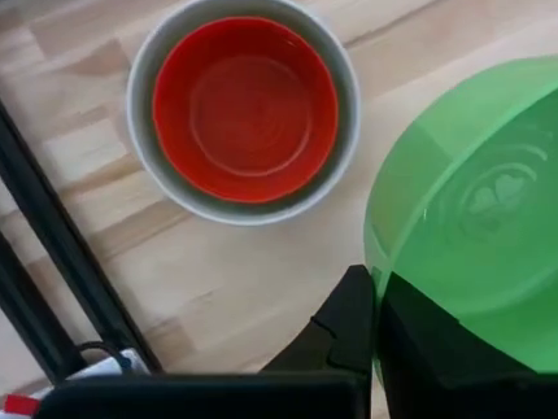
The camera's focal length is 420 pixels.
Question: If the red bowl seen at 244,92 is the reference, is the bright green plastic bowl seen at 556,206 farther from the camera or closer?
Answer: closer

Question: Given a maximum jaw aperture of 0.062 m, is the red bowl seen at 244,92 too wide to be grasped between the jaws? Answer yes or no.
Answer: yes

Question: Considering only the vertical axis of the image, is the bright green plastic bowl seen at 556,206 down or up from the red bowl seen at 244,92?
Answer: down

Question: Look at the bright green plastic bowl seen at 556,206: is the red bowl seen at 244,92 to its left or its right in the photo?
Answer: left

